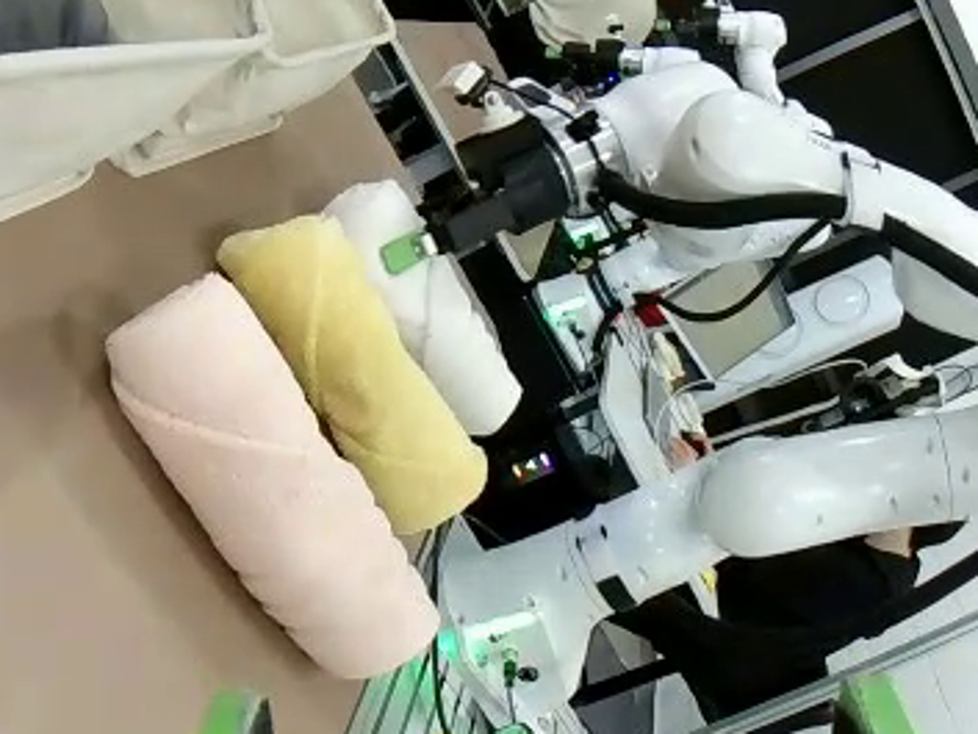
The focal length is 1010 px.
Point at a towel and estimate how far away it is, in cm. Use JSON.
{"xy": [206, 389], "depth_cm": 43.4}
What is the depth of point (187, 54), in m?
0.362
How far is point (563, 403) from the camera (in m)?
2.179
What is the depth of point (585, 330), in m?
2.158
